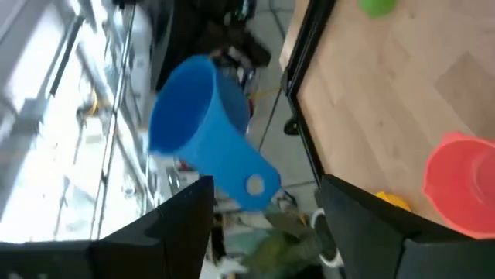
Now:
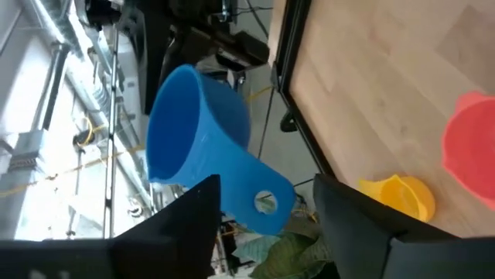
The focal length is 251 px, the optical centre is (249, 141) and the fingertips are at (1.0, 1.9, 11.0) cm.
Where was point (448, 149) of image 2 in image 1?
[429, 177]
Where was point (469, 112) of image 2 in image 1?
[450, 148]
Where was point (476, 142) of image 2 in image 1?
[453, 174]
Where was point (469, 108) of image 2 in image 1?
[450, 144]
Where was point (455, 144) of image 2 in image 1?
[435, 173]
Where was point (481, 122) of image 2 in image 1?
[460, 158]
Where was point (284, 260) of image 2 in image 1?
[270, 255]
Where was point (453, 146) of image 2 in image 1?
[433, 175]
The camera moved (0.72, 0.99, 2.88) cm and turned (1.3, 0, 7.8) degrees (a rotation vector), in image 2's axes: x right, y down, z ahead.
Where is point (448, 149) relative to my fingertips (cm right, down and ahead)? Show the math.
Same point in image 1: (429, 177)
Lens distortion: small
Corrected for the turn = (429, 177) rotated by (-1.3, 0, -7.8) degrees = (433, 158)
Parallax in x = 433 - 448 = -15 px
Pixels from centre = 433 - 249 = 184 px
Depth = (focal length * move right - pixels from centre * move ahead) / parallax = (251 * 0.72 - 184 * 2.88) / (-15) = (180.72 - 529.92) / (-15) = -349.2 / (-15) = 23.3 cm
Right of the camera: about 18.8 cm
Down from the camera: about 0.7 cm
Offset = (right, down, depth) - fingertips = (18.8, 0.7, 23.3) - (1.0, 1.9, 11.0) = (17.8, -1.2, 12.3) cm
Between the fingers? no
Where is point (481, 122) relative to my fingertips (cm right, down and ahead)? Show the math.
Same point in image 1: (460, 158)
Lens distortion: small
Corrected for the turn = (460, 158) rotated by (-1.3, 0, -7.8) degrees = (461, 135)
Parallax in x = 461 - 481 = -20 px
Pixels from centre = 461 - 249 = 212 px
Depth = (focal length * move right - pixels from centre * move ahead) / parallax = (251 * 0.72 - 212 * 2.88) / (-20) = (180.72 - 610.56) / (-20) = -429.84 / (-20) = 21.5 cm
Right of the camera: about 20.2 cm
Down from the camera: about -1.7 cm
Offset = (right, down, depth) - fingertips = (20.2, -1.7, 21.5) - (1.0, 1.9, 11.0) = (19.2, -3.6, 10.5) cm
Between the fingers? no
